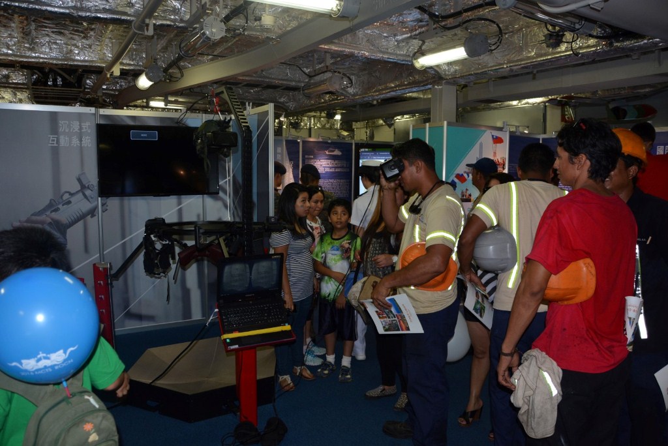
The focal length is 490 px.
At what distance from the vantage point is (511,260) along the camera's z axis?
2.32 meters

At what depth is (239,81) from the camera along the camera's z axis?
7820 mm

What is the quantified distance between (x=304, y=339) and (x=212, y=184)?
72.9 inches

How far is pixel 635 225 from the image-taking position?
70.5 inches

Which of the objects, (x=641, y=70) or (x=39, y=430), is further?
(x=641, y=70)

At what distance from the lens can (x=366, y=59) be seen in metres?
6.76

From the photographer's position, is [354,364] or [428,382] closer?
[428,382]

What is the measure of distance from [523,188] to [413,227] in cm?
57

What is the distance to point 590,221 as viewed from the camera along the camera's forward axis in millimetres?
1612

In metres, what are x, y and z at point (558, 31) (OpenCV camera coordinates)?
(2.12, -1.81, 4.60)

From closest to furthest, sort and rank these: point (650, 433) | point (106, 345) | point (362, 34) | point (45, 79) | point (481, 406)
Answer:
point (106, 345), point (650, 433), point (481, 406), point (362, 34), point (45, 79)

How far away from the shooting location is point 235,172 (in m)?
5.02

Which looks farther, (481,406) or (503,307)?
(481,406)

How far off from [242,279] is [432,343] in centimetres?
107

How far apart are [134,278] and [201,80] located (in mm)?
2584

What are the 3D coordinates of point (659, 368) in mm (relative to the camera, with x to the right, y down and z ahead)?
(1401, 628, 2100)

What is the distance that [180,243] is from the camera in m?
2.91

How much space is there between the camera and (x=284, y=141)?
7184 mm

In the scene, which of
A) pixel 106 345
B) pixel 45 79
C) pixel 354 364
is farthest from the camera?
pixel 45 79

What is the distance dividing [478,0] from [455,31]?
46cm

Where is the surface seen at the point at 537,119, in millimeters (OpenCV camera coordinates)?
(4326, -2201, 10375)

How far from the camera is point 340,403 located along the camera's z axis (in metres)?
3.48

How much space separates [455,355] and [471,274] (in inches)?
39.7
